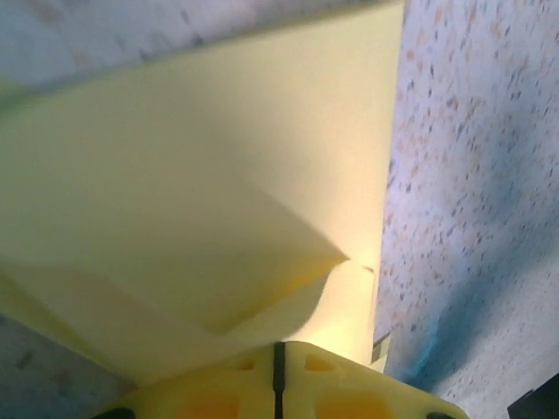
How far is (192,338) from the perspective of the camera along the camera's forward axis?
75mm

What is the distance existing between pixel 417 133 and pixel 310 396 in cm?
6.2

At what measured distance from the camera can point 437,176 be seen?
11.5 cm

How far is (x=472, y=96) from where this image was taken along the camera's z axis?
111mm

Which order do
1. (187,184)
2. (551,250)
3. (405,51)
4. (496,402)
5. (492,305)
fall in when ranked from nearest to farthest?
(187,184)
(405,51)
(492,305)
(551,250)
(496,402)

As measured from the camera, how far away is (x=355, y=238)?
0.097 metres

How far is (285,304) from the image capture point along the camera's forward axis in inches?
3.52

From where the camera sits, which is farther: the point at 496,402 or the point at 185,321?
the point at 496,402

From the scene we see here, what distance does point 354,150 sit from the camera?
83mm

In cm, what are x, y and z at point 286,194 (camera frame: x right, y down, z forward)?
(0.1, -0.3, 7.5)

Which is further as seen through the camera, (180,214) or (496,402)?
(496,402)

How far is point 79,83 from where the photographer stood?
4.8 centimetres

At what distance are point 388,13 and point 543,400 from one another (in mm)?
155

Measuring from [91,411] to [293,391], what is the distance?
0.102 ft

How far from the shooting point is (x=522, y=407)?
174mm

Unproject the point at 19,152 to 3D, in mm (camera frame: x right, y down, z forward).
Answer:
(-27, -6, 45)

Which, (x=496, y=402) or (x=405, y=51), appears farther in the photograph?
(x=496, y=402)

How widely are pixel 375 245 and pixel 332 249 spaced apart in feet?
0.059

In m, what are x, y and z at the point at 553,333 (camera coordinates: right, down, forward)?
(0.242, 0.110, 0.392)

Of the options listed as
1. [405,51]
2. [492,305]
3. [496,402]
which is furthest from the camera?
[496,402]

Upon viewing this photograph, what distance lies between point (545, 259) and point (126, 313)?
25.4 cm

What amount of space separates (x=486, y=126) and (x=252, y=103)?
0.089 m

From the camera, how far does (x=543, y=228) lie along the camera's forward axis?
8.55 inches
